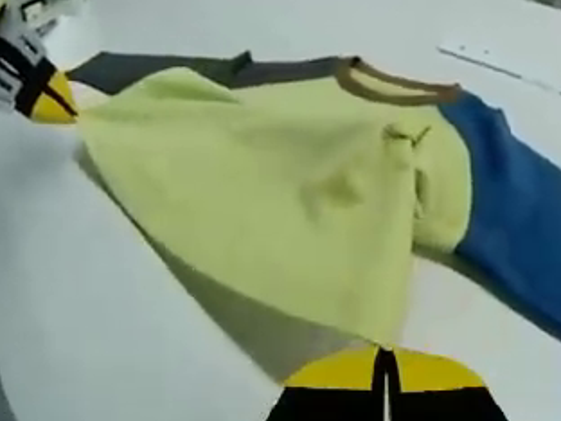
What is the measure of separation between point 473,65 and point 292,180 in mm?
319

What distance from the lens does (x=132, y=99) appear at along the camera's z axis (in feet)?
1.15

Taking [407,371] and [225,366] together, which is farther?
[225,366]

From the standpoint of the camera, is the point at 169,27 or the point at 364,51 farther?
the point at 169,27

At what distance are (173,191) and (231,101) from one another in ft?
0.35

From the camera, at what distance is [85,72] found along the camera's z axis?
0.52 metres

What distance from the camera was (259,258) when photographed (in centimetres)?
21.6

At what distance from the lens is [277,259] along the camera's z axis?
0.21 m

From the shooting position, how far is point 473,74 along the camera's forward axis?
0.39m

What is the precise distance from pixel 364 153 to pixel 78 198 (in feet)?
0.77

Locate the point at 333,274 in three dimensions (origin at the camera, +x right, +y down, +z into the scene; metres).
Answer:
(0.027, 0.033, 0.195)

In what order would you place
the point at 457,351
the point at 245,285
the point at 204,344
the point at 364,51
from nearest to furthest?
the point at 457,351 < the point at 204,344 < the point at 245,285 < the point at 364,51

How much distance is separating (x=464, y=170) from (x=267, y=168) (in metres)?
0.14

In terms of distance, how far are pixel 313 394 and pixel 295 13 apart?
2.176 feet

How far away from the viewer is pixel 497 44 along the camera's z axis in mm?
460

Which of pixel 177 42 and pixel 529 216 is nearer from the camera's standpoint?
pixel 529 216

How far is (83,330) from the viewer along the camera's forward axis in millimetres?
200

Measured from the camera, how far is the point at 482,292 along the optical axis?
0.18m

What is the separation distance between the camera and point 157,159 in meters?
0.29

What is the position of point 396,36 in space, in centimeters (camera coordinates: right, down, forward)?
(15.8, -25.2, 49.2)

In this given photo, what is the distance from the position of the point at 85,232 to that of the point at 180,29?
1.611ft

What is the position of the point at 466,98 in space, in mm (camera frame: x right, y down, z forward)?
(178, -111, 327)

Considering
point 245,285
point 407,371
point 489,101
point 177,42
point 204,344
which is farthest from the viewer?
point 177,42
